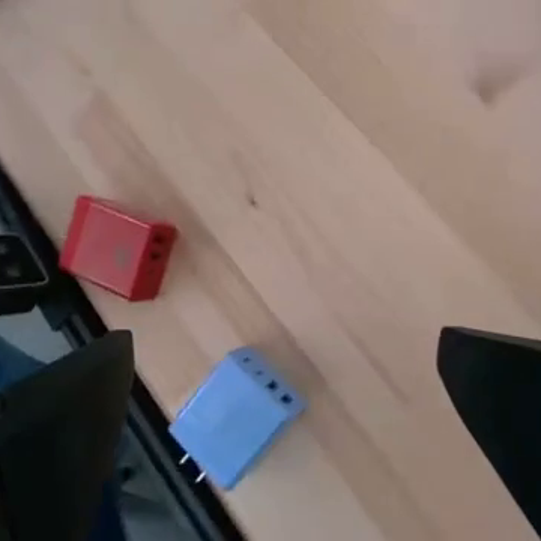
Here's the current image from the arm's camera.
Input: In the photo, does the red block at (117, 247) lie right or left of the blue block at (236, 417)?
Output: left
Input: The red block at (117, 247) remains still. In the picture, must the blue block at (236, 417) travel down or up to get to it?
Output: up
